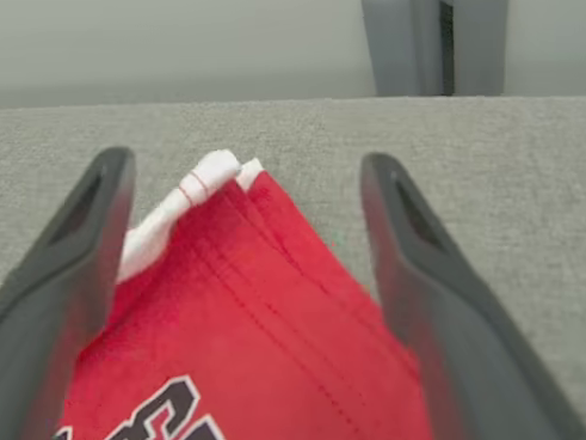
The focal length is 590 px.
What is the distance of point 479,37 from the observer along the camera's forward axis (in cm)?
45.3

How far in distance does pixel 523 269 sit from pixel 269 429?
0.268ft

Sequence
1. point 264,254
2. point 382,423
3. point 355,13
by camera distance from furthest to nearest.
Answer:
1. point 355,13
2. point 264,254
3. point 382,423

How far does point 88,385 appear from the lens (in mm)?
172

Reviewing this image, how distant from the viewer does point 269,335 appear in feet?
0.556

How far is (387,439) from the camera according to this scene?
14.5cm

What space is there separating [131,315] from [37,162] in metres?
0.102

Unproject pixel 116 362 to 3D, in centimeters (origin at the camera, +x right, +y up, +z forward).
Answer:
(-5.2, -4.2, 17.5)

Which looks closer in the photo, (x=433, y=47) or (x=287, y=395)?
(x=287, y=395)

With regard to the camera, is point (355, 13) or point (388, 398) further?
point (355, 13)

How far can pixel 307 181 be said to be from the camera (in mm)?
209

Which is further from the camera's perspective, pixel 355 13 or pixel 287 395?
pixel 355 13

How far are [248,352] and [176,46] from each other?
425 millimetres

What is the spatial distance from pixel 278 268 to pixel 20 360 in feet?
0.383

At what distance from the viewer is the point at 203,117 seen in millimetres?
242

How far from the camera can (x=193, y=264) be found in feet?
0.624

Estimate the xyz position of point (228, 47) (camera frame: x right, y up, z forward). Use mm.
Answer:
(-59, 158, 516)

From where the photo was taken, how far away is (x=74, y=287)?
0.272 ft

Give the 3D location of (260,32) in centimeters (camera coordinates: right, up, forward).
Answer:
(-2.8, 16.4, 49.3)

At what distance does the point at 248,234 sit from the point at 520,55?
0.367 meters

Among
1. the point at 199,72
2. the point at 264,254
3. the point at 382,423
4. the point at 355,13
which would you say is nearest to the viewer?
the point at 382,423

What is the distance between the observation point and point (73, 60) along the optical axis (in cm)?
57.5

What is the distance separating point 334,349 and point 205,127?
115 mm
